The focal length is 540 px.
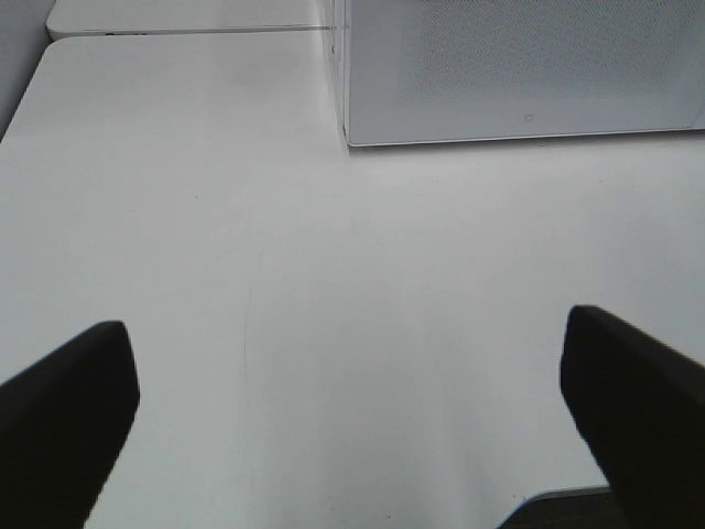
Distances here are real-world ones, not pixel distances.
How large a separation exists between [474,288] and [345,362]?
0.411 ft

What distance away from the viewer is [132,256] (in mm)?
465

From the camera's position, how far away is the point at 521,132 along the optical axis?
1.808 ft

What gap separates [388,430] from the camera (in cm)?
37.0

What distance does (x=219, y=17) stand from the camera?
0.727 metres

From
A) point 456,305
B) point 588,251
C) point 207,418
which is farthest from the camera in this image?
point 588,251

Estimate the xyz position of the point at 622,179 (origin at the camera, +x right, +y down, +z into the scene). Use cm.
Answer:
(26.5, -5.9, 53.2)

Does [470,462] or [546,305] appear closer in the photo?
[470,462]

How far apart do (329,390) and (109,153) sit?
1.114 feet

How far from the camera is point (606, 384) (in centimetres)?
10.6

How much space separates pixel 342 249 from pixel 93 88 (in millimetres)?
367

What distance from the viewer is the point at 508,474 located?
0.353 metres

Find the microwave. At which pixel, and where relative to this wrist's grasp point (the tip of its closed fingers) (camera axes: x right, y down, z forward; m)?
(519, 67), offset (0.152, -0.187, 0.373)

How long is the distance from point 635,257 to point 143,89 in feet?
1.754

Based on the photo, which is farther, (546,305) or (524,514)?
(546,305)

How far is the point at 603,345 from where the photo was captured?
106 millimetres

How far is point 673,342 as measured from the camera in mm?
416

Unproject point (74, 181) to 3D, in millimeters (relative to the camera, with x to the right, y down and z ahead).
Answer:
(-263, -56, 523)
